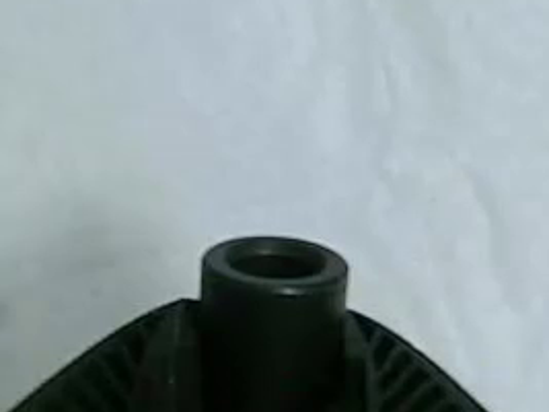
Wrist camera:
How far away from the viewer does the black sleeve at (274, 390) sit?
5.0 inches
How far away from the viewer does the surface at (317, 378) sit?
5.0 inches
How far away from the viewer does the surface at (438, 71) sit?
7.2 inches
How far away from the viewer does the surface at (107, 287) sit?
7.2 inches
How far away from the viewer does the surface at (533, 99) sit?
7.1 inches
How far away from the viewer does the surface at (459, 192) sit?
7.0 inches
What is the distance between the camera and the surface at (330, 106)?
7.2 inches
